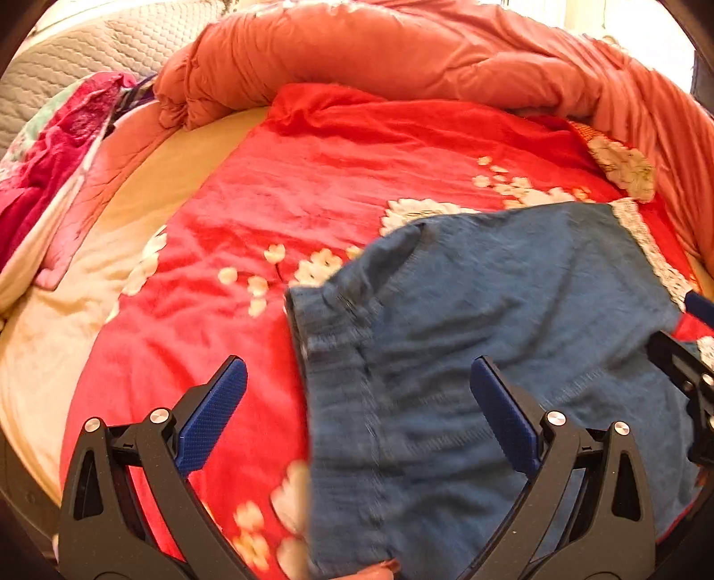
The surface at x=151, y=357 appears at a camera distance of 16 cm.
When the surface at x=353, y=453 and the surface at x=256, y=178 are compared by camera distance, the farther is the surface at x=256, y=178.
The segment joining the surface at x=375, y=326 and the surface at x=496, y=133 has a length of 38 cm.
The distance from the camera to the surface at x=494, y=327 comes out to 17 cm.
Along the camera's viewing axis, the surface at x=314, y=294 is 18 cm out.
The z-distance from the camera to the surface at x=496, y=133 is 35 cm.
